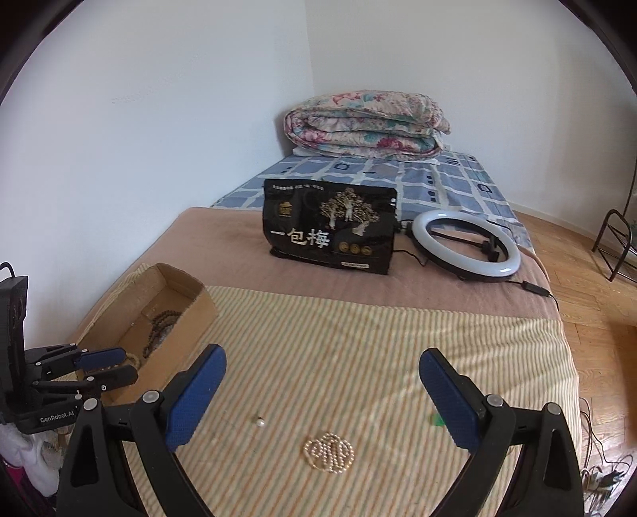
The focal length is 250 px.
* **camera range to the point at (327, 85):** 1.19m
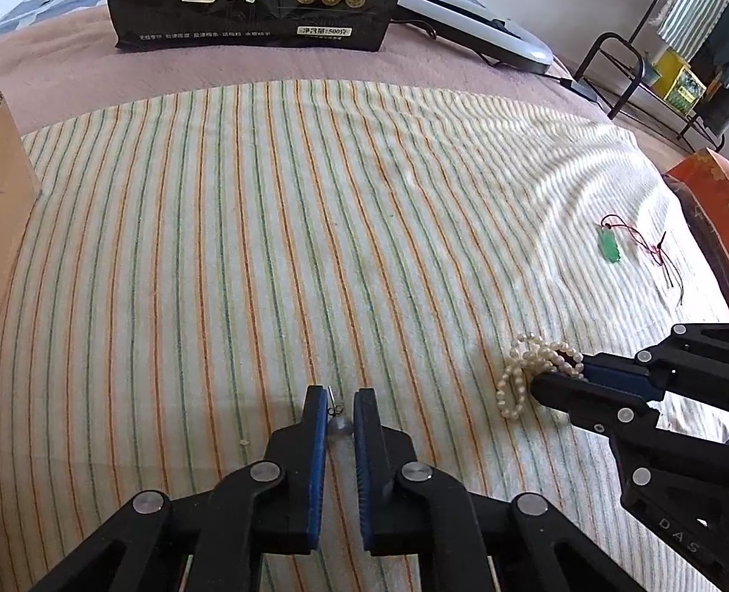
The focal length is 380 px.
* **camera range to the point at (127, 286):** 0.13m
